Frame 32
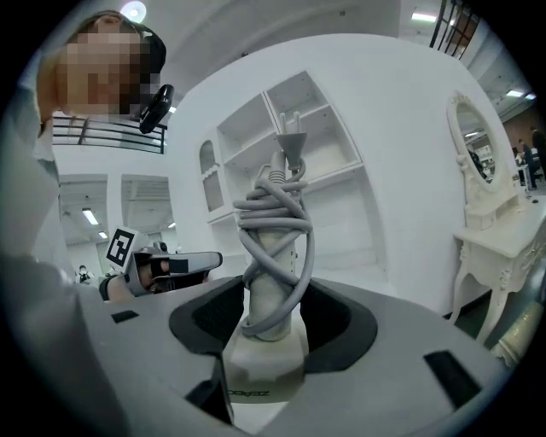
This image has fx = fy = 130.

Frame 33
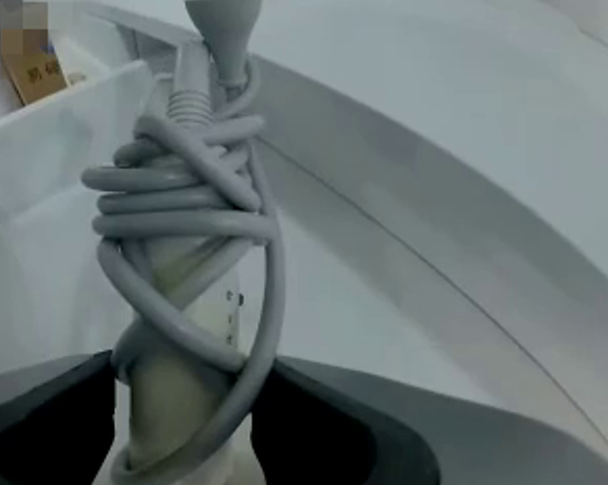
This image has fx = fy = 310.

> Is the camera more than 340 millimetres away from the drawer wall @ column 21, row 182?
No
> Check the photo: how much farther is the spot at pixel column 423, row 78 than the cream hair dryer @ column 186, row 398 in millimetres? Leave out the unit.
73
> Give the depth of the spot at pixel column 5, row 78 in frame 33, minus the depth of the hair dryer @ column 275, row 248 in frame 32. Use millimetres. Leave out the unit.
456
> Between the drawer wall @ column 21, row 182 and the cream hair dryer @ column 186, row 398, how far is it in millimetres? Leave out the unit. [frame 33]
237
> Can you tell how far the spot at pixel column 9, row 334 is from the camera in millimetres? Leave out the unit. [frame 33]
144
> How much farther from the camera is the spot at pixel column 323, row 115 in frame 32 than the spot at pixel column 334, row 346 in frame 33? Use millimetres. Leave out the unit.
317
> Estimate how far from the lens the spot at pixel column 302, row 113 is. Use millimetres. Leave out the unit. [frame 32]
715
